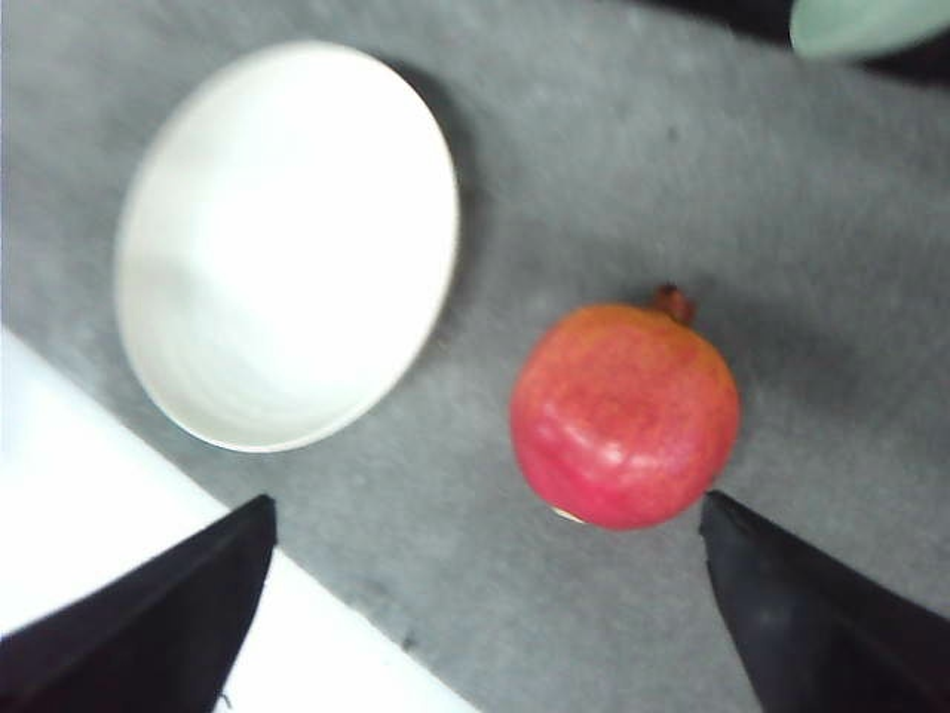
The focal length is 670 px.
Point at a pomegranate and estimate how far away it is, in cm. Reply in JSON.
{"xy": [625, 400], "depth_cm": 20.7}
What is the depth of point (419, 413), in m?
0.314
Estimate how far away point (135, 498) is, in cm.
37.7
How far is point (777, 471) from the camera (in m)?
0.253
